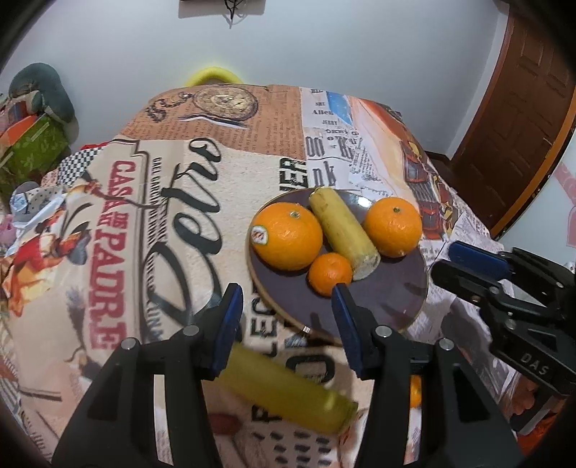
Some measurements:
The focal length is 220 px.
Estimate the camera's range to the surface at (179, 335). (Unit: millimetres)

70 mm

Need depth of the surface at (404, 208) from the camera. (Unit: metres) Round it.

0.21 m

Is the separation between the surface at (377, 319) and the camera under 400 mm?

yes

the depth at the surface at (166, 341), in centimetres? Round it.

7 cm

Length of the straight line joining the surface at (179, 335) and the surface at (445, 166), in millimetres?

2355 mm

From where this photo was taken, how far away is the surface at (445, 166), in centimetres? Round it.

169 cm

